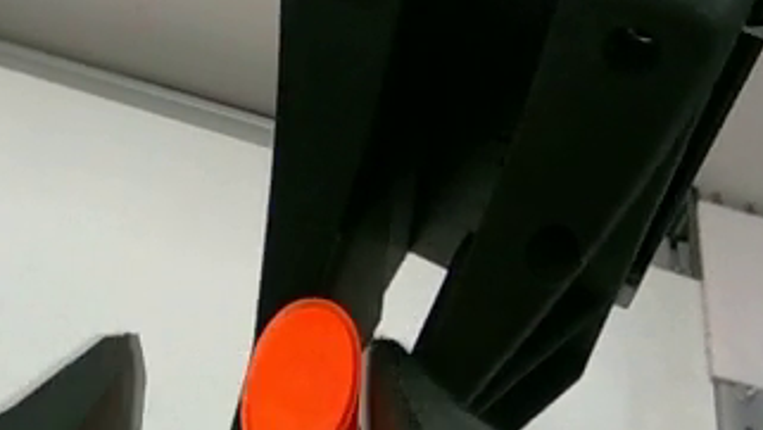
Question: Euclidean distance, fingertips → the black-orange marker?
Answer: ~1.1 in.

